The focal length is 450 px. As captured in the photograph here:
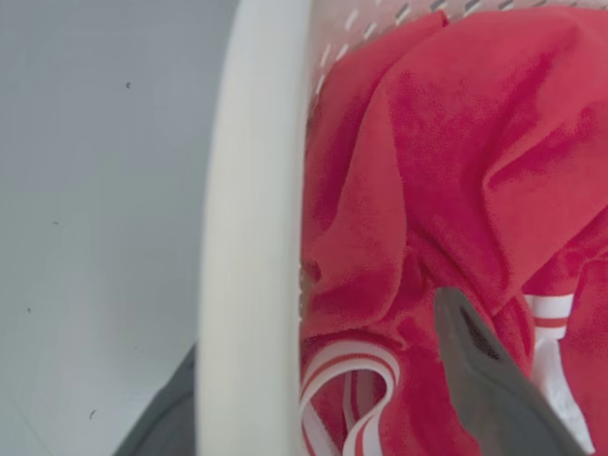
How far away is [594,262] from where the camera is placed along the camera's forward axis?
131 mm

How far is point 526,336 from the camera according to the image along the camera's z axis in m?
0.13

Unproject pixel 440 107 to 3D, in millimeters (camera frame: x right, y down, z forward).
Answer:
(37, -33, 119)

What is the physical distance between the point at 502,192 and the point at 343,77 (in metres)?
0.06

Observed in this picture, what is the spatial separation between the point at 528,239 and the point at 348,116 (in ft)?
0.21

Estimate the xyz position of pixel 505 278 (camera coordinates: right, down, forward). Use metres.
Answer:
(0.059, 0.015, 0.124)

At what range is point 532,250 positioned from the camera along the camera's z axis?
0.402 feet

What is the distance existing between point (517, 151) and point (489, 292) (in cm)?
4.1

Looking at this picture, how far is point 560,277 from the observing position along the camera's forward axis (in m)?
0.13

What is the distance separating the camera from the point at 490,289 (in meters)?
0.13

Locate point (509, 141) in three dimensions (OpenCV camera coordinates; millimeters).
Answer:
(58, -25, 121)

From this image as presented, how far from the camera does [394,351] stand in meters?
0.13

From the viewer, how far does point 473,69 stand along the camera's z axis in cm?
11.8

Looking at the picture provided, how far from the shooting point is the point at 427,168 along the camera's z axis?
0.12 metres

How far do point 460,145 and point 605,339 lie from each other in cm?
8.0

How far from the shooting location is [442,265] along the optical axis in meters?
0.13

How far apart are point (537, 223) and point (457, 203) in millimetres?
24
